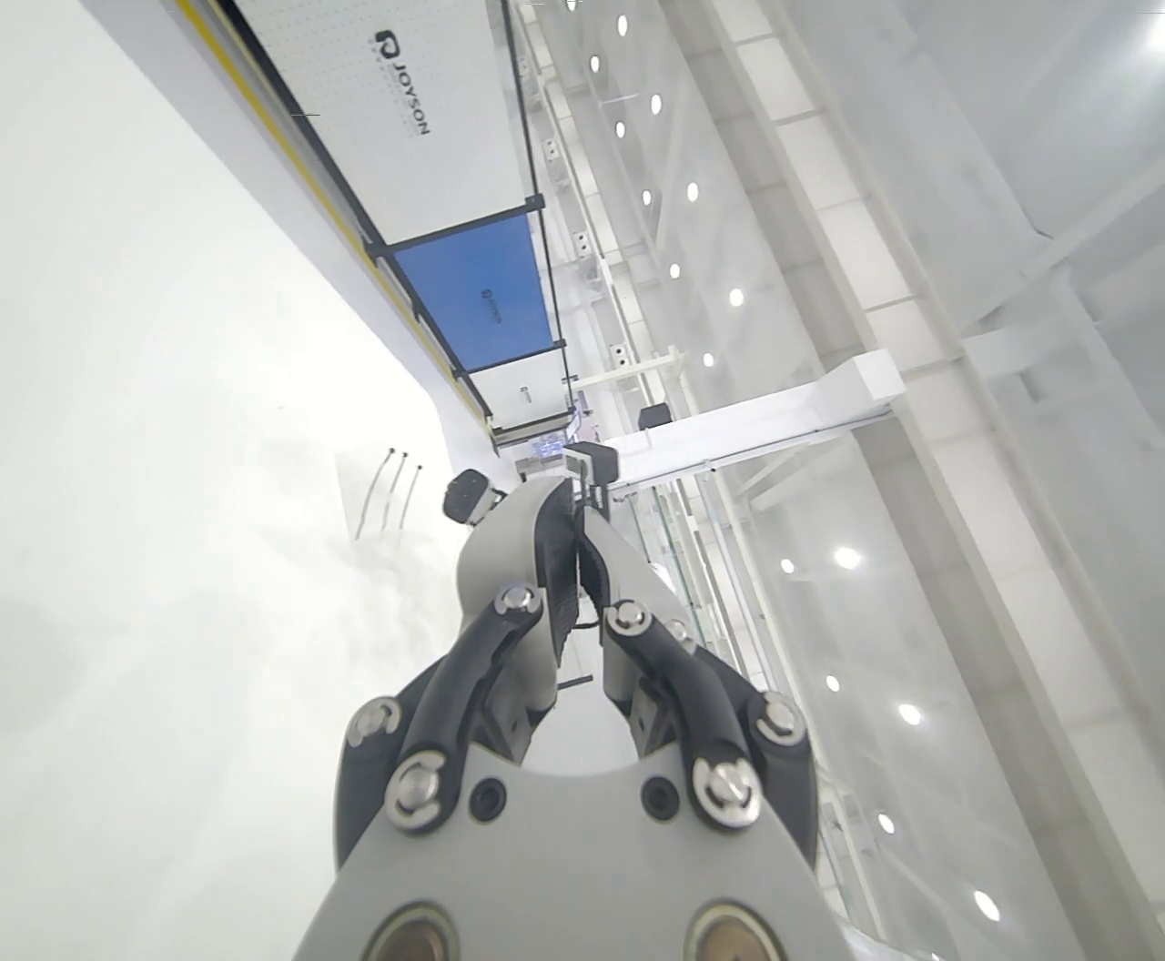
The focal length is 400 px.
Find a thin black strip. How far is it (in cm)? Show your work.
Location: (535, 201)
Edges: (393, 252), (543, 200)
Size in the image = √((543 - 393)² + (252 - 200)²) = 159 px
Real size ≈ 77.0 cm
Depth = focal length × real size / size in the image = 400 × 77.0 / 159 = 193.7 cm
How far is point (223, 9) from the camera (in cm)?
126.4
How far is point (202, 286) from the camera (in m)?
0.28
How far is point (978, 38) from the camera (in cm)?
232.5
